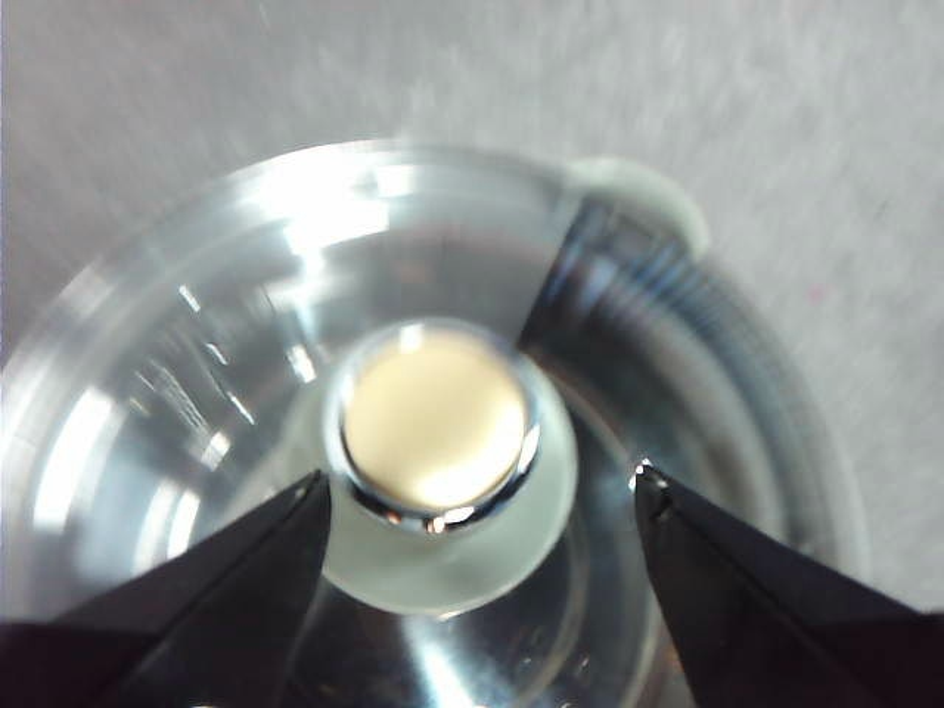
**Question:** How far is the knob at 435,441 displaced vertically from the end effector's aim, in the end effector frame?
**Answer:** 0.5 centimetres up

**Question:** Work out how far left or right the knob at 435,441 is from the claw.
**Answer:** 1.0 centimetres left

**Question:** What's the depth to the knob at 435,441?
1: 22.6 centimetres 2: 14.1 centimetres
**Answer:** 2: 14.1 centimetres

